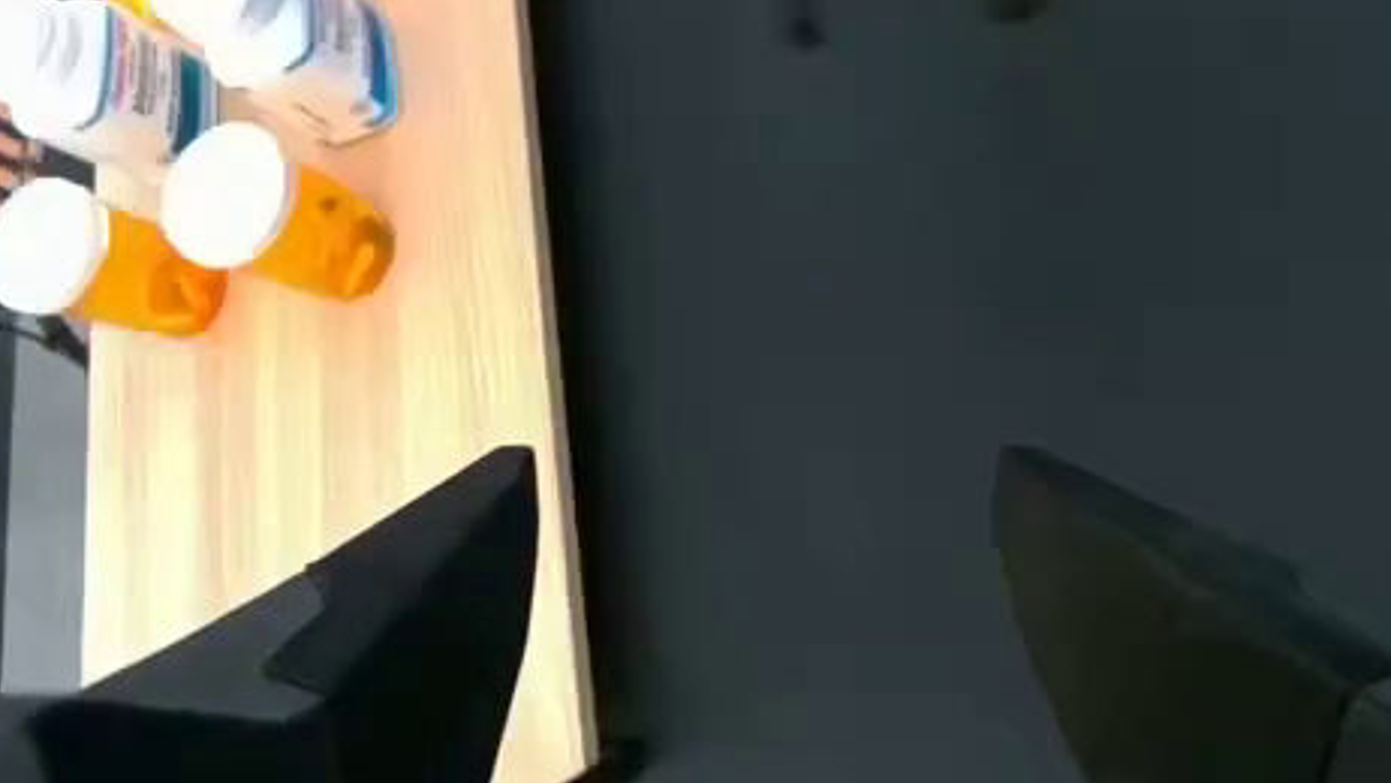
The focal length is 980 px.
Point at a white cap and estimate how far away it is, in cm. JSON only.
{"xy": [49, 224], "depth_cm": 31.5}
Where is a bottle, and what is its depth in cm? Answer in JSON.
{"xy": [290, 34], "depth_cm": 30.8}
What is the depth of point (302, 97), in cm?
32.7
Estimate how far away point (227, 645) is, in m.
0.063
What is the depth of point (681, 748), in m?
0.331
